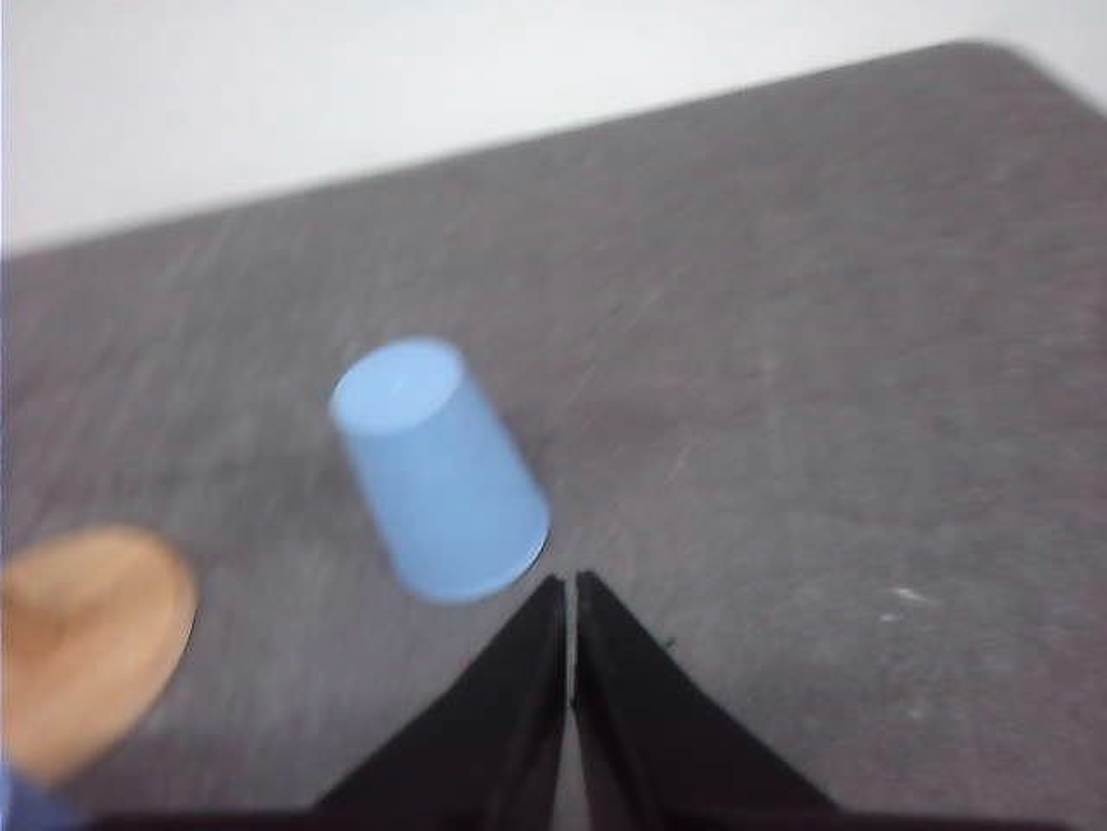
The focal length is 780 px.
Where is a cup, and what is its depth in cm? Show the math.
Pixel: (452, 494)
Endpoints: (367, 354), (500, 587)
Size in the image = √((500 − 367)² + (587 − 354)²) = 268 px
True size ≈ 12.6 cm
Depth = focal length × true size ÷ size in the image = 780 × 12.6 ÷ 268 = 36.7 cm
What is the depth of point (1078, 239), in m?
0.472
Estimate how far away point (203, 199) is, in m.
0.759
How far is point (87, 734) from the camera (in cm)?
35.0
